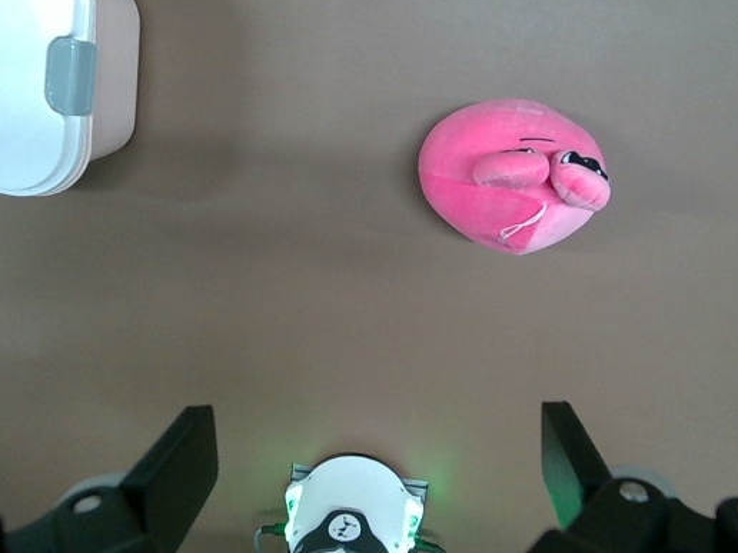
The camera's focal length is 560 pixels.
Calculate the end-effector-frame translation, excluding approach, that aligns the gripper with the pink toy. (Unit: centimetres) right: 9.1 cm, up: 5.8 cm
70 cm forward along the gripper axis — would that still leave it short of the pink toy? no
